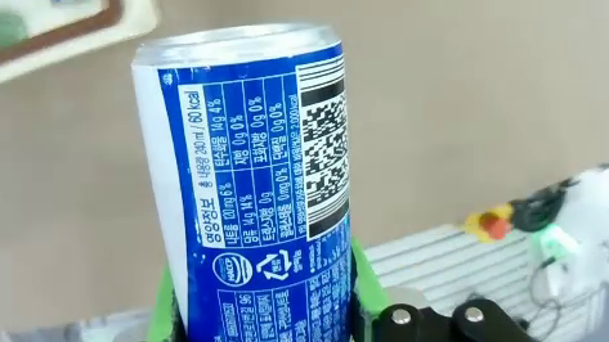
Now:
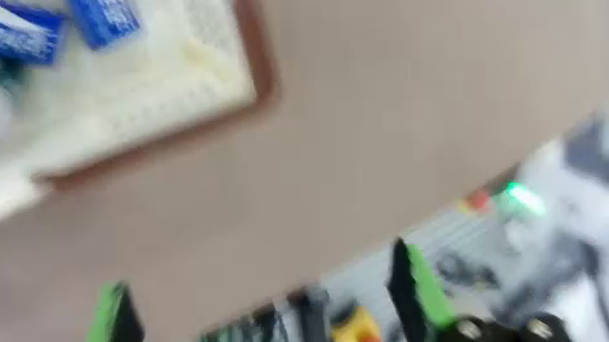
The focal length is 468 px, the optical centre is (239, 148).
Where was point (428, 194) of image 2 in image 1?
[421, 202]
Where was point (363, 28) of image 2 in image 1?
[339, 10]
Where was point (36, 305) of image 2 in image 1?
[14, 235]
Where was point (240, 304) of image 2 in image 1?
hidden
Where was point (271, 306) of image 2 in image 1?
hidden
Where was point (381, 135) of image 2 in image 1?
[361, 124]
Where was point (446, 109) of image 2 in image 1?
[443, 108]
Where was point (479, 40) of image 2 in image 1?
[485, 36]
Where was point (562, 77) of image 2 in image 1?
[600, 95]
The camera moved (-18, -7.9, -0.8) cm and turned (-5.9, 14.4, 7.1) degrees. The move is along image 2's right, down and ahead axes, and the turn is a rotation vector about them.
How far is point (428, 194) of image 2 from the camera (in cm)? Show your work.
Match in image 1: (421, 202)
Lens distortion: too large to triangulate
Depth ≈ 63.3 cm
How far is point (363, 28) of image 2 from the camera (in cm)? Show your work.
Match in image 1: (339, 10)
Lens distortion: small
With the camera's turn undone = (339, 10) rotated by (5.9, -14.4, -7.1) degrees = (200, -46)
Shift in x = 200 − 363 = -163 px
Pixels from centre = 200 − 239 = -39 px
Depth = (focal length × move right − pixels from centre × move ahead) / shift = (468 × (-18) − (-39) × (-0.8)) / (-163) = (-8424 − 31.2) / (-163) = -8455.2 / (-163) = 51.9 cm
